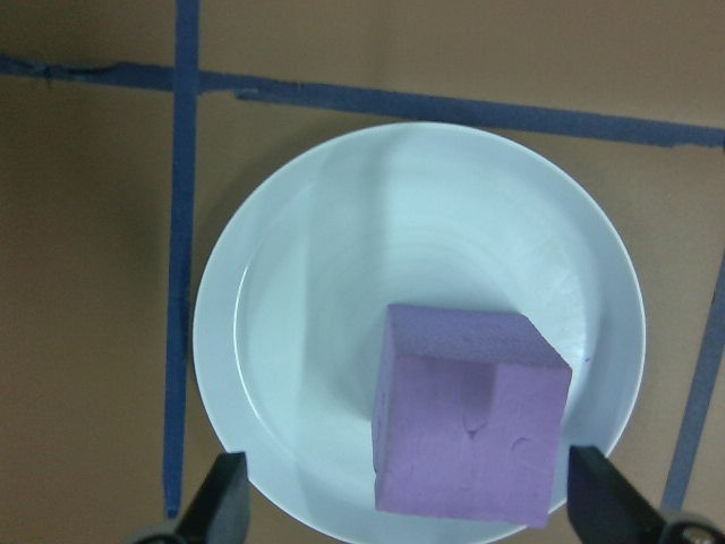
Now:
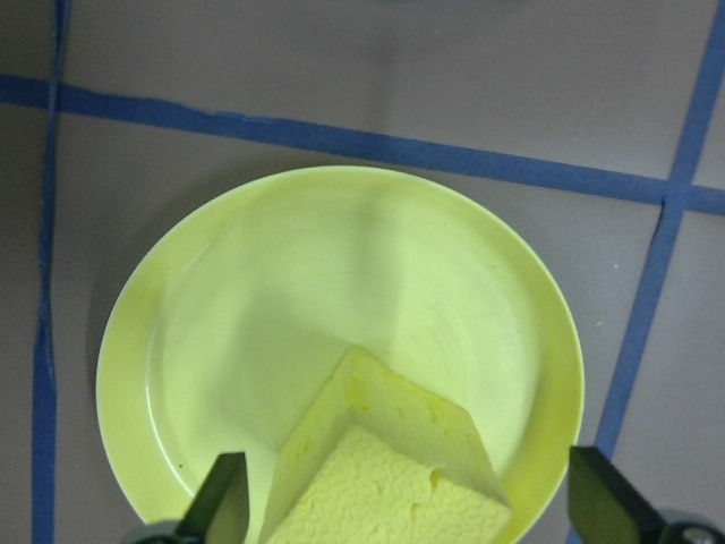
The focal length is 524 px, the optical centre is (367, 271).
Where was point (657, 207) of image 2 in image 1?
out of view
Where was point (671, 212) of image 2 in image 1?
out of view
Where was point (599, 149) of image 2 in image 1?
out of view
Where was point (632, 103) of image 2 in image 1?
out of view
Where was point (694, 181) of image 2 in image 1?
out of view
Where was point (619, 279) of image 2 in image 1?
out of view
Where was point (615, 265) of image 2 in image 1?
out of view
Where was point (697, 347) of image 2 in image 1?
out of view
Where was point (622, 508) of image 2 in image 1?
on the gripper
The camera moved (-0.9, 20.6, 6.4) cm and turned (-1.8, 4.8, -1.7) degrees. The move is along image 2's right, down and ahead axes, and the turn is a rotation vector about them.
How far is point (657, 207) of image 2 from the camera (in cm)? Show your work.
In image 1: out of view, so can't triangulate
Depth ~ 21.8 cm
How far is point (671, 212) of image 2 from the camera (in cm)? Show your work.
In image 1: out of view, so can't triangulate
Depth ~ 21.9 cm
